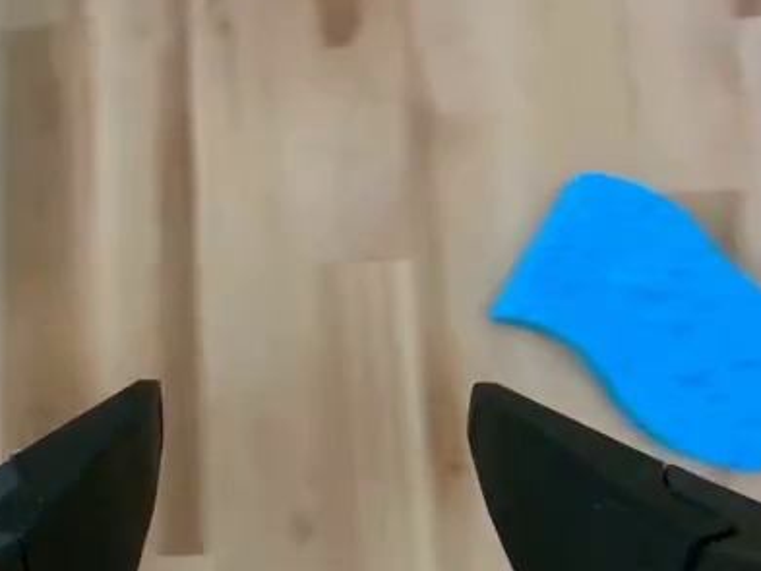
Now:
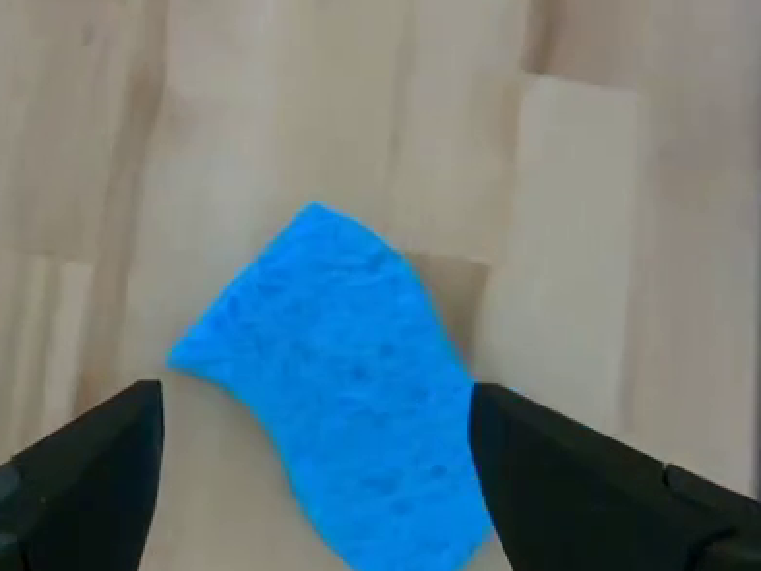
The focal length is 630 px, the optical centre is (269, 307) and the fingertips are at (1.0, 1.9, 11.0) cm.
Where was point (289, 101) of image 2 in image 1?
[535, 96]
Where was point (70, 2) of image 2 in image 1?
[348, 69]
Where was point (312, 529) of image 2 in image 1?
[638, 424]
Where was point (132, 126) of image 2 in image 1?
[415, 145]
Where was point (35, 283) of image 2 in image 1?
[372, 281]
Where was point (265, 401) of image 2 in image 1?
[579, 331]
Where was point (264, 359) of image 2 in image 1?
[570, 299]
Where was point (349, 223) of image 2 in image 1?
[615, 181]
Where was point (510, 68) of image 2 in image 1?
[721, 19]
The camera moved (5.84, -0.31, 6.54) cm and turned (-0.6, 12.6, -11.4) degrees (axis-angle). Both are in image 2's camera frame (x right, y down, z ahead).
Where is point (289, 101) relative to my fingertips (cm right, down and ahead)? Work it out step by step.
In image 1: (535, 96)
Lens distortion: small
Corrected for the turn = (535, 96) rotated by (0.6, -12.6, 11.4) degrees = (418, 144)
Disparity in x = 418 - 289 = 129 px
Pixels from centre = 418 - 269 = 149 px
Depth = (focal length × move right - pixels from centre × move ahead) / disparity = (630 × 5.84 - 149 × 6.54) / 129 = (3679.2 - 974.46) / 129 = 2704.74 / 129 = 21.0 cm
Right of the camera = (x - centre x) × depth / focal length = (289 - 269) × 21.0 / 630 = 0.7 cm
Down from the camera = (y - centre y) × depth / focal length = (101 - 307) × 21.0 / 630 = -6.9 cm
Offset = (right, down, depth) - fingertips = (0.7, -6.9, 21.0) - (1.0, 1.9, 11.0) = (-0.3, -8.8, 10.0) cm
Would closing now pinch that exact spot? no
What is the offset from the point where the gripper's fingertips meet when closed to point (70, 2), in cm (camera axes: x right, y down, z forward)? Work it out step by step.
In image 1: (348, 69)
Lens distortion: small
Corrected for the turn = (348, 69) rotated by (0.6, -12.6, 11.4) degrees = (256, 71)
Disparity in x = 256 - 70 = 186 px
Pixels from centre = 256 - 269 = -13 px
Depth = (focal length × move right - pixels from centre × move ahead) / disparity = (630 × 5.84 - (-13) × 6.54) / 186 = (3679.2 - (-85.02)) / 186 = 3764.22 / 186 = 20.2 cm
Right of the camera = (x - centre x) × depth / focal length = (70 - 269) × 20.2 / 630 = -6.4 cm
Down from the camera = (y - centre y) × depth / focal length = (2 - 307) × 20.2 / 630 = -9.8 cm
Offset = (right, down, depth) - fingertips = (-6.4, -9.8, 20.2) - (1.0, 1.9, 11.0) = (-7.4, -11.7, 9.2) cm
Would closing now pinch that exact spot? no
